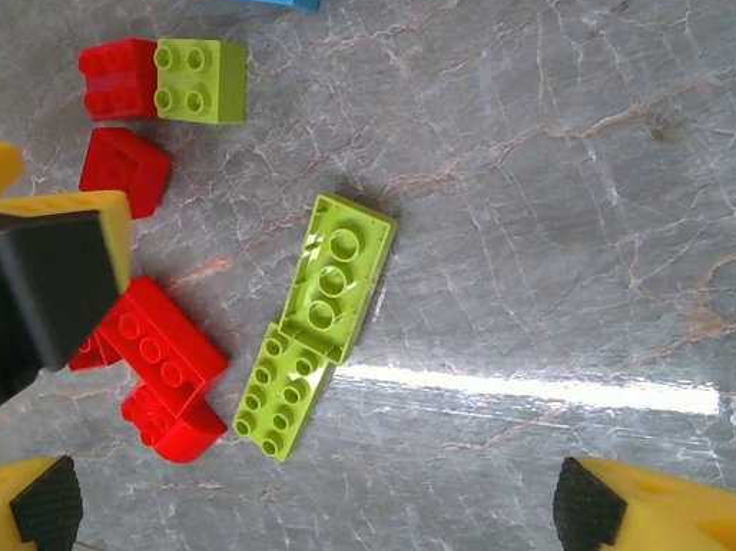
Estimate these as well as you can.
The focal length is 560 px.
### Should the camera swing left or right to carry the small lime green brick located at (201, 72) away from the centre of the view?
Right

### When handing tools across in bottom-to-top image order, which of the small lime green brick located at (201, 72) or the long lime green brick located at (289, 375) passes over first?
The long lime green brick

